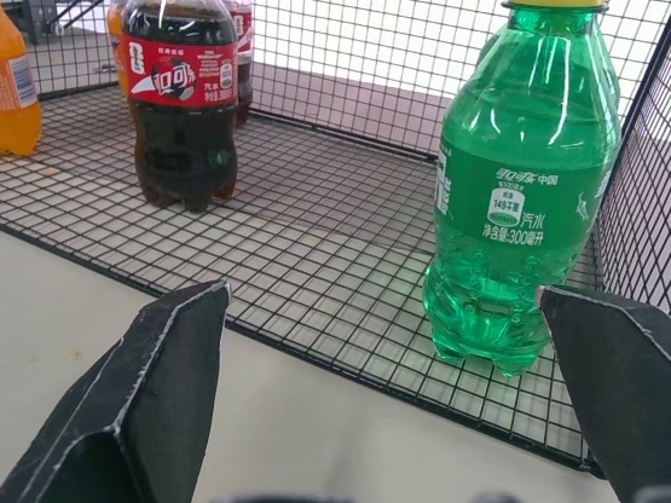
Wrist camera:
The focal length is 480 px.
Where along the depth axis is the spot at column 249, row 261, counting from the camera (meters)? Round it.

0.27 meters, roughly.

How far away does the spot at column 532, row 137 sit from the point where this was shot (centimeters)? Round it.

I'd estimate 16 centimeters.

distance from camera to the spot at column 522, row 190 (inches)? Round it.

6 inches, roughly.

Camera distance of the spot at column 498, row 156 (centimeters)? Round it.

16 centimeters from the camera.

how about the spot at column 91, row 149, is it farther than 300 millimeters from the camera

Yes

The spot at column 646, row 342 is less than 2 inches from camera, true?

No

